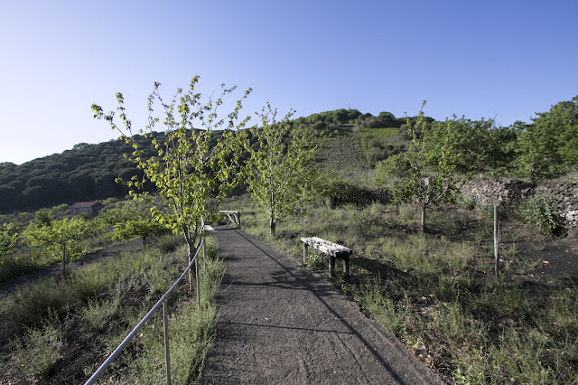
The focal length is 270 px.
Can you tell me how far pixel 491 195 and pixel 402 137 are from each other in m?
40.8

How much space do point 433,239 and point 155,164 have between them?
302 inches

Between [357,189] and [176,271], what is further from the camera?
[357,189]

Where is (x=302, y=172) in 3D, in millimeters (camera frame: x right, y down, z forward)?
(485, -753, 9898)

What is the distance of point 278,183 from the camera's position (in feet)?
31.3

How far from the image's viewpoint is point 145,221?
9172 millimetres

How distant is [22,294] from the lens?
5160 mm

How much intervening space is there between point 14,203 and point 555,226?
55913 mm

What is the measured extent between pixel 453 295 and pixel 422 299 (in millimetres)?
534

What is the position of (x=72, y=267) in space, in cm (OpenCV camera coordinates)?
(-723, 249, 894)

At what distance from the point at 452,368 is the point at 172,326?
3.29 metres

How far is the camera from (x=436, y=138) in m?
18.6

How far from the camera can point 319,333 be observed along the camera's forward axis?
3459mm

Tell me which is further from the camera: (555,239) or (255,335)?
(555,239)

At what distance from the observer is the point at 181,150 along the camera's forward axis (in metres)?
5.04

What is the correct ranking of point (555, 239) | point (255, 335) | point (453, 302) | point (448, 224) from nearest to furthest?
point (255, 335) → point (453, 302) → point (555, 239) → point (448, 224)

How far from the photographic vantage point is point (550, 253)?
250 inches

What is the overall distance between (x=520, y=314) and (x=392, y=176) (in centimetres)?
1238

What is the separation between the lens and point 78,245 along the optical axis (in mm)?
9578

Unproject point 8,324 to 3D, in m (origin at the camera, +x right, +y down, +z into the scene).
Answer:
(-4.63, 2.19, 4.41)

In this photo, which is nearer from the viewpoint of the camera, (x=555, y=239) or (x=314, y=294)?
(x=314, y=294)

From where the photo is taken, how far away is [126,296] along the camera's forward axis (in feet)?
16.8

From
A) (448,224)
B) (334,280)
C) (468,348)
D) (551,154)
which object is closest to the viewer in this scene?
(468,348)
